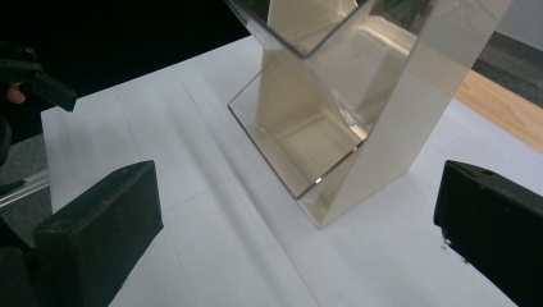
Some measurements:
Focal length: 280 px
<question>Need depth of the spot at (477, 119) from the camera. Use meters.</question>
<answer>0.344 m</answer>
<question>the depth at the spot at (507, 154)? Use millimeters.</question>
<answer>312 mm</answer>
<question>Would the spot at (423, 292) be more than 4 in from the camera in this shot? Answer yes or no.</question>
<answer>yes</answer>
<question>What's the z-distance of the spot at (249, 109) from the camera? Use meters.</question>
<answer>0.336 m</answer>
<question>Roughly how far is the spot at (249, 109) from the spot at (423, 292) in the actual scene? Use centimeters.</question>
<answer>25.3 cm</answer>
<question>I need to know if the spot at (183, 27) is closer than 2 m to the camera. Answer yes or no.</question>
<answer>yes</answer>
